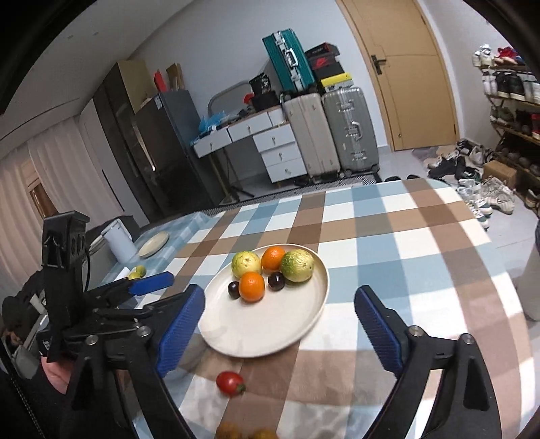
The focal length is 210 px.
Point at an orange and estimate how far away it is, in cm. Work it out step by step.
Location: (252, 282)
Edges: (251, 272), (251, 302)
Apparent size = 302 - 272 = 30 px
Real size: about 4.3 cm
Distance = focal length * real size / apparent size = 210 * 4.3 / 30 = 30.1 cm
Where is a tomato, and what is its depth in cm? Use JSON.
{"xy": [229, 383], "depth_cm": 17.1}
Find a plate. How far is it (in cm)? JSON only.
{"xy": [239, 328], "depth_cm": 25.7}
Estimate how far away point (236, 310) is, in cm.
28.7
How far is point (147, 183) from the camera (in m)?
2.27
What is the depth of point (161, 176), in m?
2.09
